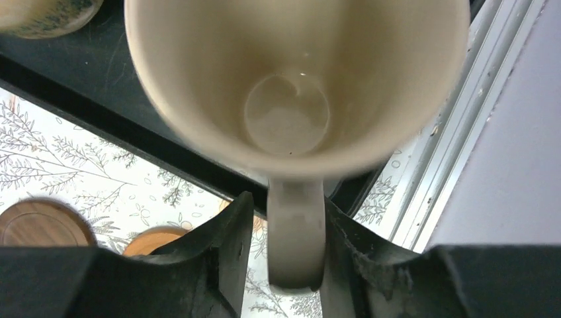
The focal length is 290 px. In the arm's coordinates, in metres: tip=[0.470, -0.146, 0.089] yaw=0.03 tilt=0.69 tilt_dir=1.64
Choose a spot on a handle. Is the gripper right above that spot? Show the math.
Handle: pixel (291, 221)
Spot straight below the gripper: (281, 197)
Error right in the image ≈ 0.006 m
Error up in the image ≈ 0.009 m, after correcting for the viewing angle (in raw pixels, the point is below the landing spot)
Image right, in the arm's axes = (cos(yaw), sin(yaw)) = (cos(0.03), sin(0.03)) = (1.000, 0.030)
Image up, in the arm's axes = (-sin(yaw), cos(yaw)) = (-0.030, 1.000)
Move = error right * image right + error up * image up = 0.006 * (1.000, 0.030) + 0.009 * (-0.030, 1.000) = (0.006, 0.009) m
Goal = tip + move = (0.470, -0.146) + (0.006, 0.009) = (0.476, -0.137) m
Length of the move = sqrt(0.006^2 + 0.009^2) = 0.011 m
Lined up (within 0.02 m)? 0.011 < 0.02, so yes
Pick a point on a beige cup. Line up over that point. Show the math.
Beige cup: pixel (293, 85)
Spot straight below the gripper: (281, 197)
Error right in the image ≈ 0.006 m
Error up in the image ≈ 0.059 m
Image right, in the arm's axes = (cos(yaw), sin(yaw)) = (cos(0.03), sin(0.03)) = (1.000, 0.030)
Image up, in the arm's axes = (-sin(yaw), cos(yaw)) = (-0.030, 1.000)
Move = error right * image right + error up * image up = 0.006 * (1.000, 0.030) + 0.059 * (-0.030, 1.000) = (0.004, 0.059) m
Goal = tip + move = (0.470, -0.146) + (0.004, 0.059) = (0.474, -0.087) m
Length of the move = sqrt(0.004^2 + 0.059^2) = 0.059 m
Lined up to begin with (within 0.02 m)? 0.059 >= 0.02, so no
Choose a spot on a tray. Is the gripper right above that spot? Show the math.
Tray: pixel (69, 72)
Spot straight below the gripper: (281, 197)
Error right in the image ≈ -0.171 m
Error up in the image ≈ 0.075 m
Image right, in the arm's axes = (cos(yaw), sin(yaw)) = (cos(0.03), sin(0.03)) = (1.000, 0.030)
Image up, in the arm's axes = (-sin(yaw), cos(yaw)) = (-0.030, 1.000)
Move = error right * image right + error up * image up = -0.171 * (1.000, 0.030) + 0.075 * (-0.030, 1.000) = (-0.173, 0.070) m
Goal = tip + move = (0.470, -0.146) + (-0.173, 0.070) = (0.297, -0.076) m
Length of the move = sqrt((-0.173)^2 + 0.070^2) = 0.187 m
Lined up (within 0.02 m)? 0.187 >= 0.02, so no
